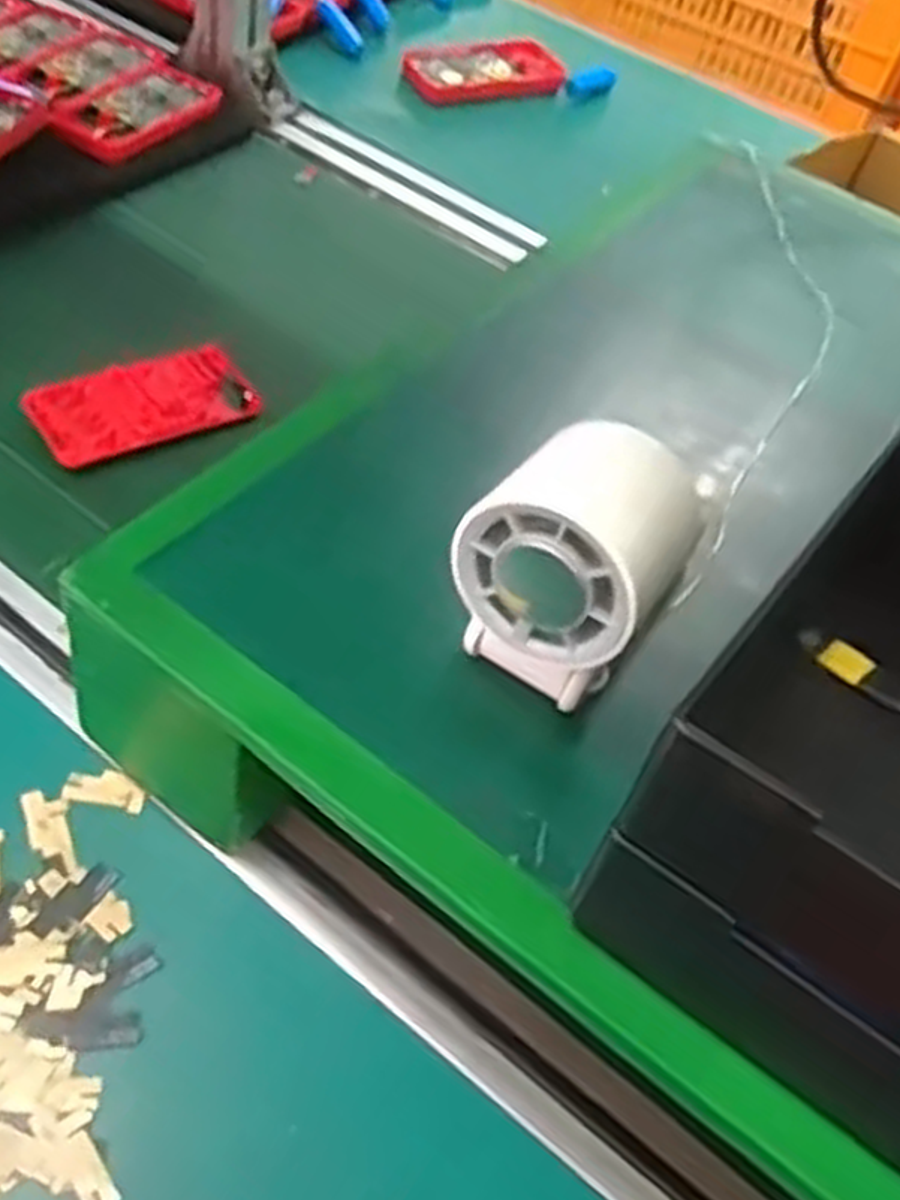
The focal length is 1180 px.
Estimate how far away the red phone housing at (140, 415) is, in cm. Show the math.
Endpoints: (38, 435), (242, 374)
True size ~ 12.0 cm
Size in the image = sqrt((242 - 38)**2 + (435 - 374)**2) = 213 px
Distance from the camera = focal length * true size / size in the image = 1180 * 12.0 / 213 = 66.5 cm
